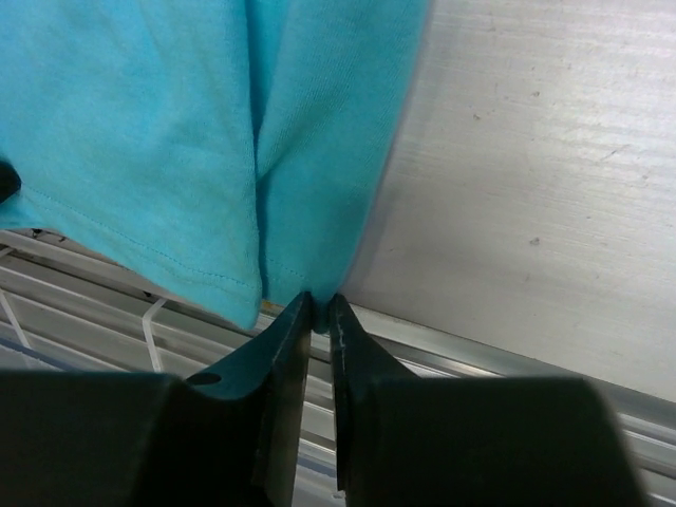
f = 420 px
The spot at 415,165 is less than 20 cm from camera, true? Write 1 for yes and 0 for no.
1
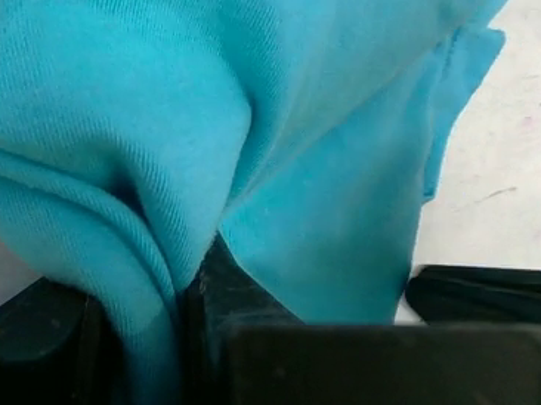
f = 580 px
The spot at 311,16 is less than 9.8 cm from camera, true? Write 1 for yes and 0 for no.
0
